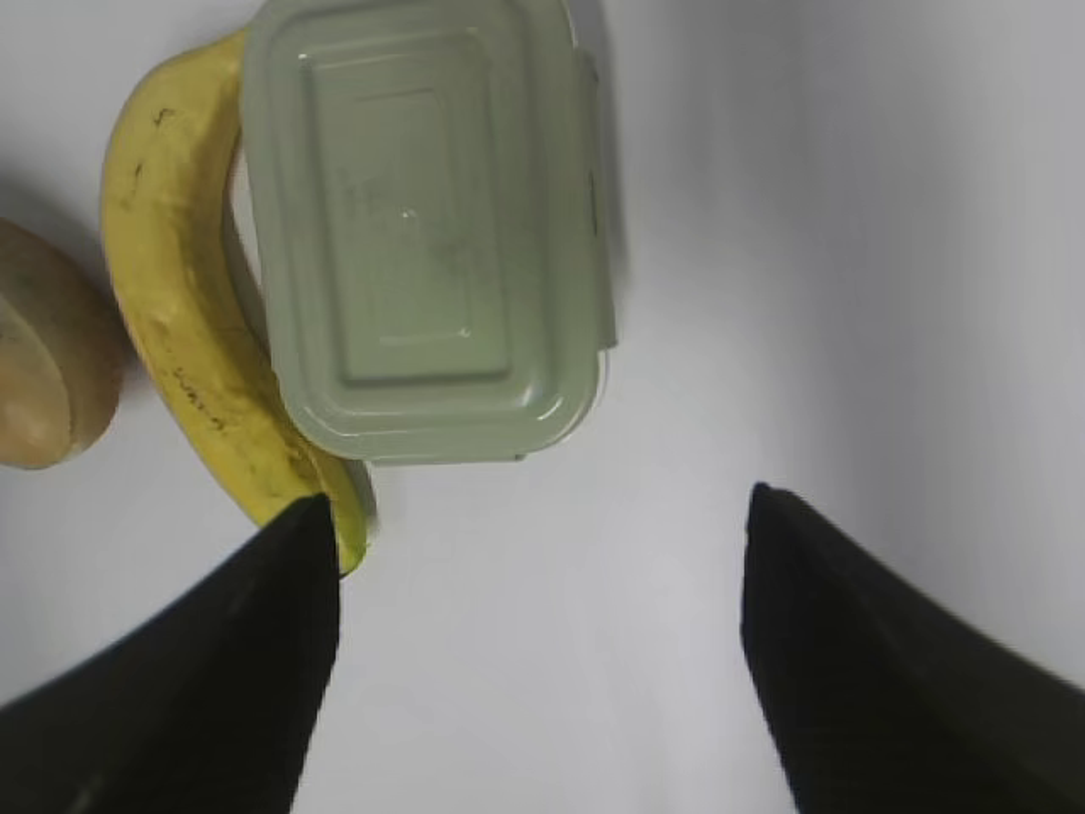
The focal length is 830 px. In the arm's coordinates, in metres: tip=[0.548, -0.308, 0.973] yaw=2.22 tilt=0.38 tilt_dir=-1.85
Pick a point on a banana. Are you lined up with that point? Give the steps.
Banana: at (178, 128)
Spot straight below the gripper: (645, 385)
Offset right in the image: about -0.158 m
Offset up in the image: about 0.089 m
Image right, in the arm's axes = (cos(yaw), sin(yaw)) = (cos(2.22), sin(2.22)) = (-0.605, 0.797)
Image up, in the arm's axes = (-sin(yaw), cos(yaw)) = (-0.797, -0.605)
Move = offset right * image right + offset up * image up = -0.158 * (-0.605, 0.797) + 0.089 * (-0.797, -0.605) = (0.025, -0.180) m
Goal = tip + move = (0.548, -0.308) + (0.025, -0.180) = (0.573, -0.488) m
Length of the move = sqrt(0.025^2 + (-0.180)^2) = 0.182 m
Lined up (within 0.02 m)? 0.182 >= 0.02, so no
